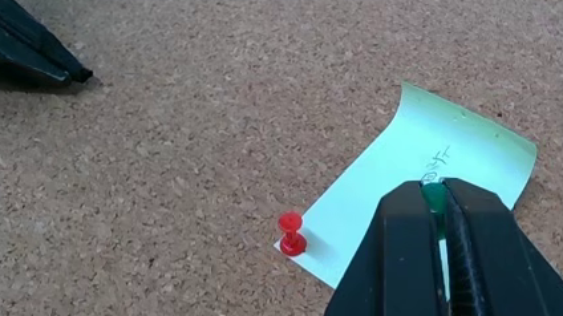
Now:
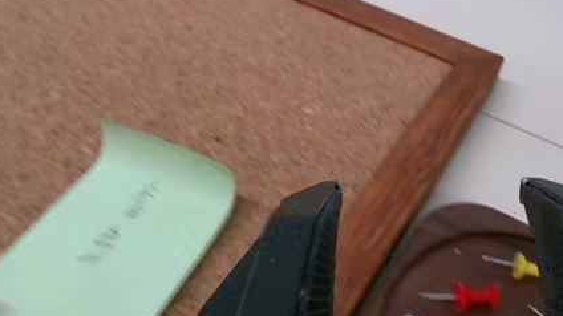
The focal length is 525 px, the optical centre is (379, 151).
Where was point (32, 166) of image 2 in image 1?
[335, 119]
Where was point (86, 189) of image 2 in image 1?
[384, 147]
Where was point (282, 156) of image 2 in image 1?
out of view
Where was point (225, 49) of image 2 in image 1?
[499, 24]
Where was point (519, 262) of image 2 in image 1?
out of view
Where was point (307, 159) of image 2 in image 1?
out of view
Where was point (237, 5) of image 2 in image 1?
out of view
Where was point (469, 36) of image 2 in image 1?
out of view
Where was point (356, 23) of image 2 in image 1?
out of view
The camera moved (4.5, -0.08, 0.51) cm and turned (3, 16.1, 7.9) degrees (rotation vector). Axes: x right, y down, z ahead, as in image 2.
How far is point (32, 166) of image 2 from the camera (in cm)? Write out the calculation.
In image 1: (335, 119)
Lens distortion: small
Corrected for the turn = (335, 119) rotated by (-3, -16.1, -7.9) degrees = (177, 163)
Parallax in x = 177 - 32 = 145 px
Pixels from centre = 177 - 379 = -202 px
Depth = (focal length * move right - pixels from centre * move ahead) / parallax = (525 * 4.5 - (-202) * 0.51) / 145 = (2362.5 - (-103.02)) / 145 = 2465.52 / 145 = 17.0 cm
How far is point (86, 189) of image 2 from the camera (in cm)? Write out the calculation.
In image 1: (384, 147)
Lens distortion: small
Corrected for the turn = (384, 147) rotated by (-3, -16.1, -7.9) degrees = (235, 185)
Parallax in x = 235 - 86 = 149 px
Pixels from centre = 235 - 379 = -144 px
Depth = (focal length * move right - pixels from centre * move ahead) / parallax = (525 * 4.5 - (-144) * 0.51) / 149 = (2362.5 - (-73.44)) / 149 = 2435.94 / 149 = 16.3 cm
